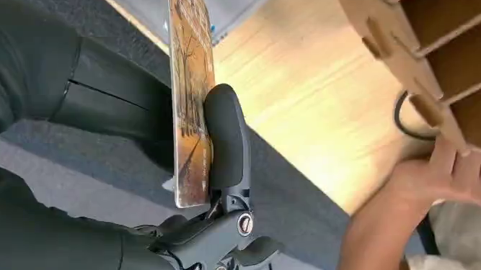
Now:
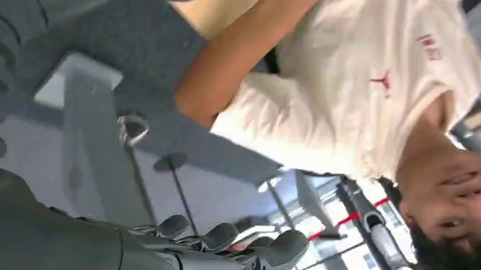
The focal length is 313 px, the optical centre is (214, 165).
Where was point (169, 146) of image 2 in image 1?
[270, 235]
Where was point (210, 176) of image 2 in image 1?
[305, 267]
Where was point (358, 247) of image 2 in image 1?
out of view
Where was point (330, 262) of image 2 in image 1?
out of view
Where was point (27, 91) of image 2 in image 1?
[158, 178]
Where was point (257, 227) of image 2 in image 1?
out of view
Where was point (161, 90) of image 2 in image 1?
[275, 187]
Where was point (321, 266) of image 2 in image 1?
out of view
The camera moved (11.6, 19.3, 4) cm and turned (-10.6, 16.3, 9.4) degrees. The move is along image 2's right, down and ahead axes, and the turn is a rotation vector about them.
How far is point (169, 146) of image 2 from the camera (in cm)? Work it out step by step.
In image 1: (270, 235)
Lens distortion: small
Without the rotation = (270, 235) rotated by (10.6, -16.3, -9.4) degrees = (186, 173)
Parallax in y = 173 - 146 = 27 px
Pixels from centre = 173 - 165 = 8 px
Depth = (focal length * move down - pixels from centre * move ahead) / parallax = (313 * 19.3 - 8 * 4) / 27 = (6040.9 - 32) / 27 = 6008.9 / 27 = 222.6 cm
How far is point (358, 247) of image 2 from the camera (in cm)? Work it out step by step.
In image 1: out of view, so can't triangulate
Depth ~ 460.2 cm
